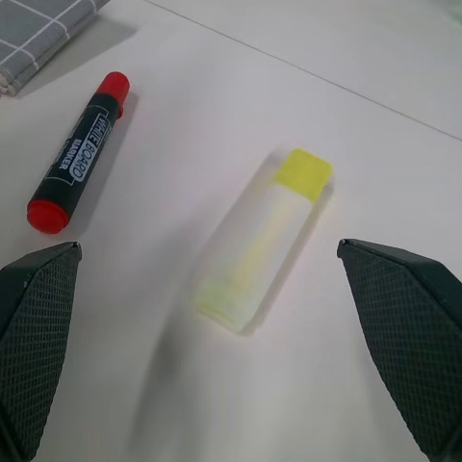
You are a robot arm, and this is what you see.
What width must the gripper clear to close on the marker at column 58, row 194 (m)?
Approximately 0.017 metres

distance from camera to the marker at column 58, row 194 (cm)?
Approximately 16.0 centimetres

